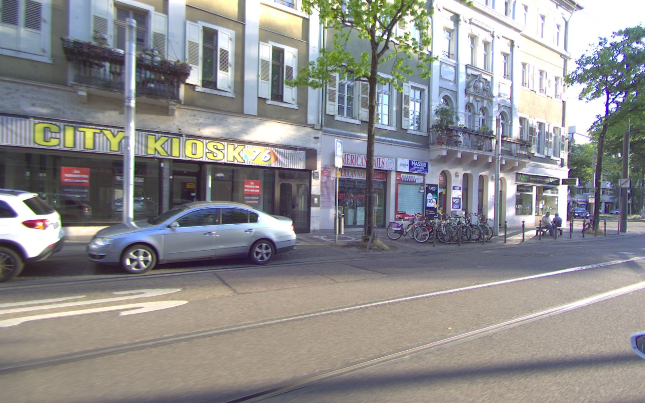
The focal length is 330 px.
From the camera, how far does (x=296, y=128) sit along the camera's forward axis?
14.1 meters

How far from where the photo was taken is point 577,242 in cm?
1426

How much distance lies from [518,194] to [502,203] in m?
3.45

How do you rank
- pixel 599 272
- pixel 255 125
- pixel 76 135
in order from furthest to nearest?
pixel 255 125 > pixel 76 135 > pixel 599 272

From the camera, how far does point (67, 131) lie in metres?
9.99

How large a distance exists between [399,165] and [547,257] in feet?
29.1

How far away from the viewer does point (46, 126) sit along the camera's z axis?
383 inches

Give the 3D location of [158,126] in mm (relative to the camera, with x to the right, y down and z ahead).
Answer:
(-5730, -2562, 11400)

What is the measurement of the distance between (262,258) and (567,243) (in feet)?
41.8

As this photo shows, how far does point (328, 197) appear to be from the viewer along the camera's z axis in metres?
15.3

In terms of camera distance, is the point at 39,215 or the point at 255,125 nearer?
the point at 39,215

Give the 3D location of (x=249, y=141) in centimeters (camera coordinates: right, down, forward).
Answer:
(-296, -235, 1295)

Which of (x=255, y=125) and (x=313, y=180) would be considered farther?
(x=313, y=180)

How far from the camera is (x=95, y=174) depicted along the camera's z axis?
51.3 ft

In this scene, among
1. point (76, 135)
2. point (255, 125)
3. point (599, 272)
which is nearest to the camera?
point (599, 272)

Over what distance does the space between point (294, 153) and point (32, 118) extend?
840 centimetres

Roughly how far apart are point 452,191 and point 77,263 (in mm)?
18203

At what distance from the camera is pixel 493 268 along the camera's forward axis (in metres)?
7.83

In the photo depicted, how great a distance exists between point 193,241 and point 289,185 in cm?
901

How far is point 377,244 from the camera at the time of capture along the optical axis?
36.9ft

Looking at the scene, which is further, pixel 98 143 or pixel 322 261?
pixel 98 143

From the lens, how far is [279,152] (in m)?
13.5

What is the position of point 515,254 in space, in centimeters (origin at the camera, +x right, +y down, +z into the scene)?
(583, 149, 1013)
